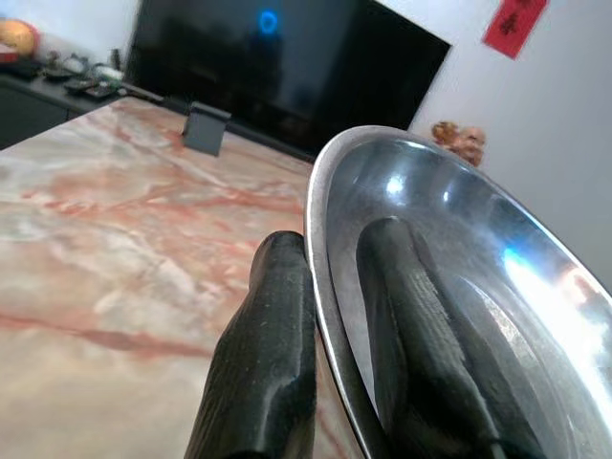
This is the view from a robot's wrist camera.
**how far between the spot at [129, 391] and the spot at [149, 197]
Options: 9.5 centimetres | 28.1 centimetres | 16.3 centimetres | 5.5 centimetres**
28.1 centimetres

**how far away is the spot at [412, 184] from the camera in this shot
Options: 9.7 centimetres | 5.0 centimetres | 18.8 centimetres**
18.8 centimetres

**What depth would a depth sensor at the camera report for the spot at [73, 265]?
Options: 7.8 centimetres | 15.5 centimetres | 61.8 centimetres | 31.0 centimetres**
31.0 centimetres

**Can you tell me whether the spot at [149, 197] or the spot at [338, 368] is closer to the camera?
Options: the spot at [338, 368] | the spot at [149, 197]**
the spot at [338, 368]

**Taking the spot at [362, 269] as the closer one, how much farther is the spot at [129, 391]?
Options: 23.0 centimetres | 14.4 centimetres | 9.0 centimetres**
14.4 centimetres

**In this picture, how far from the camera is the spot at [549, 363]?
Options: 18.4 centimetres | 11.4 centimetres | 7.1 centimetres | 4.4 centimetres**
18.4 centimetres

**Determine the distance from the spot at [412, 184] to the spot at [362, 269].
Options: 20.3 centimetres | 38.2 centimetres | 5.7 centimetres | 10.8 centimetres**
10.8 centimetres

